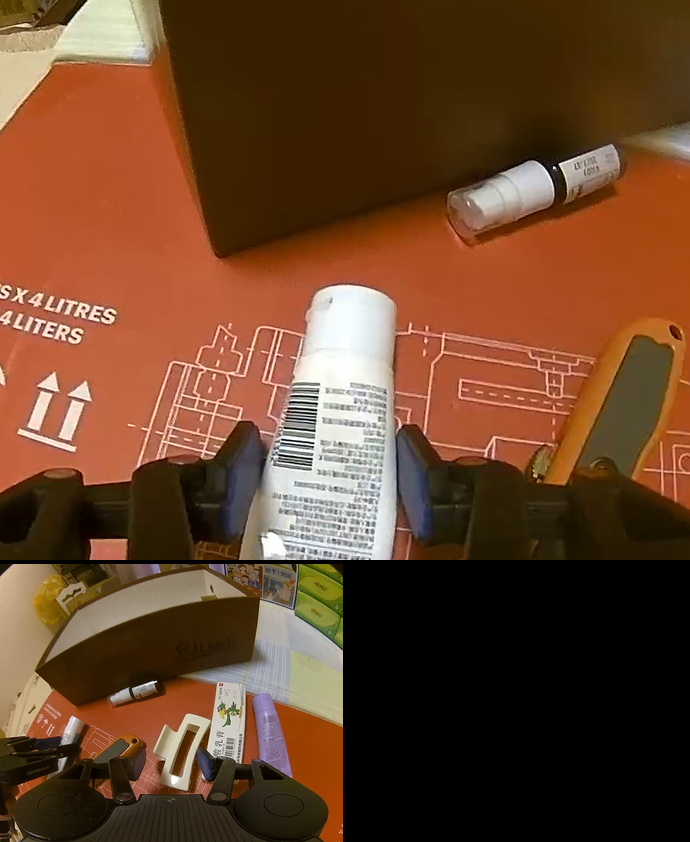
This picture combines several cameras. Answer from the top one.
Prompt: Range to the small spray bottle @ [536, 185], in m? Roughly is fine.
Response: about 0.22 m

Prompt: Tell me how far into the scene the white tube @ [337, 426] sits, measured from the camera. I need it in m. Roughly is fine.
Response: about 0.14 m

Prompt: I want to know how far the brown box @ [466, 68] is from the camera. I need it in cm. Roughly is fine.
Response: about 18 cm

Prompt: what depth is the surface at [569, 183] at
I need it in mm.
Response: about 219 mm

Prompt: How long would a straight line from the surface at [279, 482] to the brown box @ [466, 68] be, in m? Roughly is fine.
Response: about 0.14 m

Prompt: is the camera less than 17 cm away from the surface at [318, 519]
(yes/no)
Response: yes

